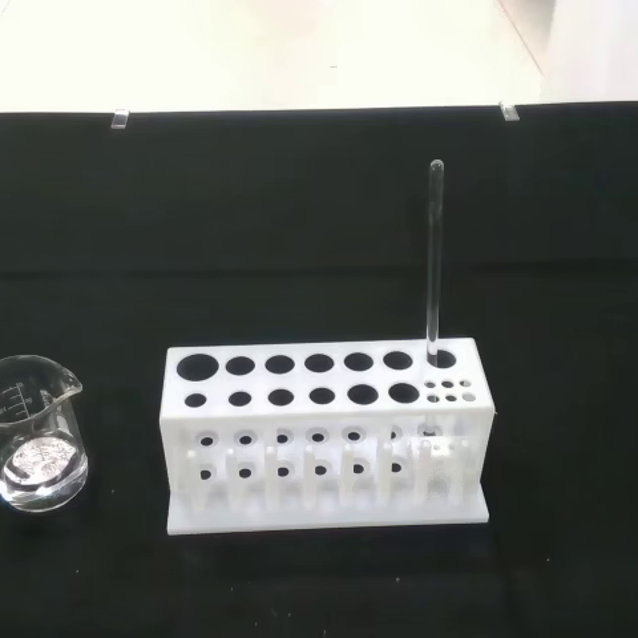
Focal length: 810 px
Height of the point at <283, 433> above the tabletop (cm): 5.5
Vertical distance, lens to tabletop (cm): 49.9
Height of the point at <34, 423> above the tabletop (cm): 6.8
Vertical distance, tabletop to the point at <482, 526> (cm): 0.0
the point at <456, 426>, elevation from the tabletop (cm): 6.8
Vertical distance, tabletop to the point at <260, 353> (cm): 8.8
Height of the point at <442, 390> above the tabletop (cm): 8.7
